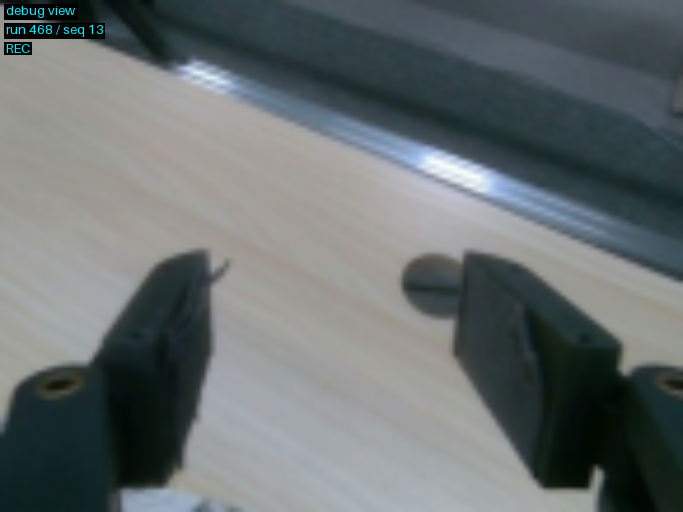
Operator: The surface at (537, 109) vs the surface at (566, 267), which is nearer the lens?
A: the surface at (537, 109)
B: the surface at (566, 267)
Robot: B
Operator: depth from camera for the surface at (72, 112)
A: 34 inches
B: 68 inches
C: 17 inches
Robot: C
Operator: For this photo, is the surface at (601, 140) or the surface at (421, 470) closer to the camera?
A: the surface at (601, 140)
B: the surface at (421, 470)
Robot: B
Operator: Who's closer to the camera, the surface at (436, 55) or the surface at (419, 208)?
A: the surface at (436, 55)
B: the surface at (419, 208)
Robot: B
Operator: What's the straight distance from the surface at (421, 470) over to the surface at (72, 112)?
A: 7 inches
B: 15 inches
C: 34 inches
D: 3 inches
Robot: B
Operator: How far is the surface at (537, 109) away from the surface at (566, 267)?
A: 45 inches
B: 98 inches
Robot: A
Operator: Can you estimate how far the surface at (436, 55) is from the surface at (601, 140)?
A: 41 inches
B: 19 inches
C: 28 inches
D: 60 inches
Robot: B
